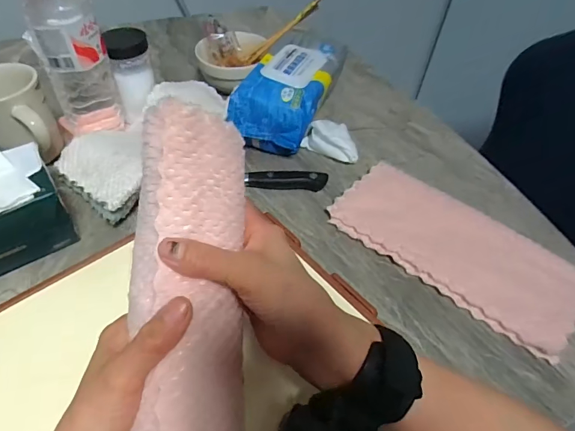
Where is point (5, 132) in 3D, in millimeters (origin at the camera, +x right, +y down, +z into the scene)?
(-301, -89, 392)

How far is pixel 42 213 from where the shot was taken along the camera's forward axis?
343mm

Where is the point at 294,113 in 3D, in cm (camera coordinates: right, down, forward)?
(0.7, -11.6, 44.2)

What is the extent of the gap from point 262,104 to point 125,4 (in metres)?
0.477

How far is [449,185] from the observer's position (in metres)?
0.479

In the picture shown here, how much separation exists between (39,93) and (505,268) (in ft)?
1.707

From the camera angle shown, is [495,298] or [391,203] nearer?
[495,298]

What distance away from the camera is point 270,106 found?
45.0 centimetres

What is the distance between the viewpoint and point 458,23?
44.68 inches

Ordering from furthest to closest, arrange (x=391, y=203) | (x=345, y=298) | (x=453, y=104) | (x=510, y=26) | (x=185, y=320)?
(x=453, y=104)
(x=510, y=26)
(x=391, y=203)
(x=345, y=298)
(x=185, y=320)

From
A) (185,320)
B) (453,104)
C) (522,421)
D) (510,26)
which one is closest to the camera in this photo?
(185,320)

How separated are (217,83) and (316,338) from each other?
1.414 ft

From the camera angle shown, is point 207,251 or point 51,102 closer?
point 207,251

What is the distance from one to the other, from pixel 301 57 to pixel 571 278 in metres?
0.380

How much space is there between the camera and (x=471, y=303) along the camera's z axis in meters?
0.367

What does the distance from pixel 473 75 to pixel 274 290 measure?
1.116 meters

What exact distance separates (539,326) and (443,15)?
106.3cm

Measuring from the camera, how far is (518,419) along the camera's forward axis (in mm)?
247

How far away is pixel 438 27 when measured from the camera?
46.12 inches

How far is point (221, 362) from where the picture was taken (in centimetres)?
22.9

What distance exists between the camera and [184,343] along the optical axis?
0.718 feet

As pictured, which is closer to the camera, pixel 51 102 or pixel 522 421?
pixel 522 421

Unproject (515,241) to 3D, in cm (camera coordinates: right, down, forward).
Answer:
(22.5, 2.5, 40.2)
